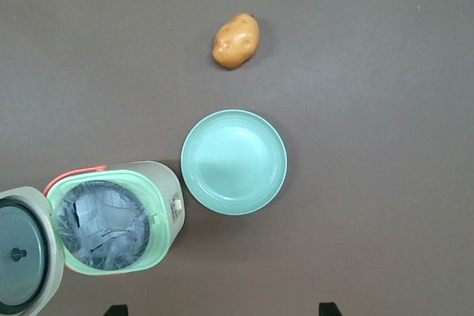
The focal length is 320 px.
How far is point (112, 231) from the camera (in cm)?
50.2
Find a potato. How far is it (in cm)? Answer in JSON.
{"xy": [235, 40], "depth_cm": 53.3}
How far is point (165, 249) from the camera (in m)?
0.498
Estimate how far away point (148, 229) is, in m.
0.478
